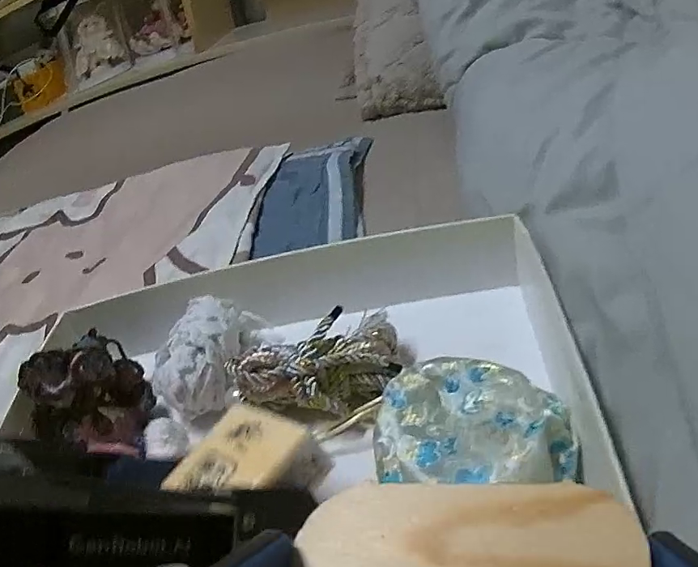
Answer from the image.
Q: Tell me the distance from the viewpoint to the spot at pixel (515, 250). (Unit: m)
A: 0.356 m
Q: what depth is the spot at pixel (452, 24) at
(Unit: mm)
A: 575 mm
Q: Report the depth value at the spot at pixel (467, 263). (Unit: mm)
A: 364 mm
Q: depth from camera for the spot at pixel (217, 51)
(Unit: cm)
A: 112.8 cm
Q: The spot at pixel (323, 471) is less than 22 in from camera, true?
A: Yes
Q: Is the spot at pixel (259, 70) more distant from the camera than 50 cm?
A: Yes
